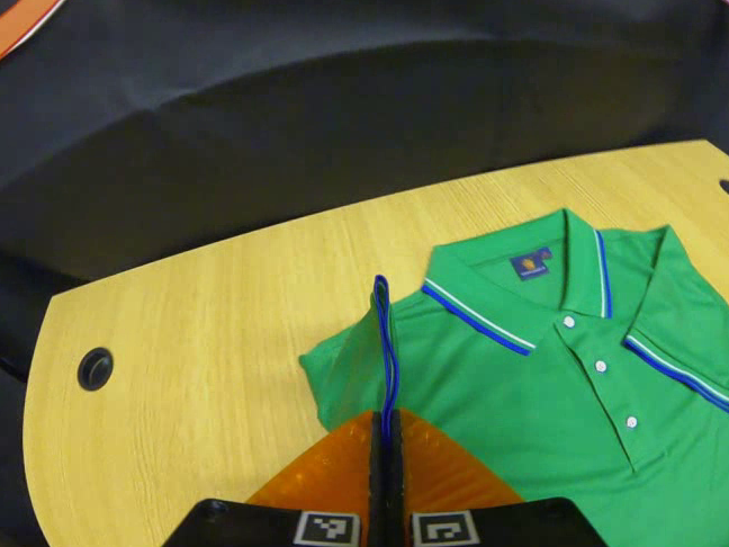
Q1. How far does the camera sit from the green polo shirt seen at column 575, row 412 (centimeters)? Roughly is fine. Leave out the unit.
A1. 18

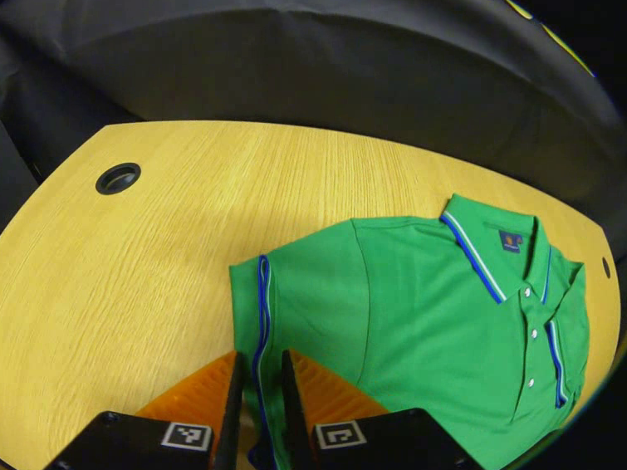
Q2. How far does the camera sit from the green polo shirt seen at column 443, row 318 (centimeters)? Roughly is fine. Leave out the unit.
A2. 16

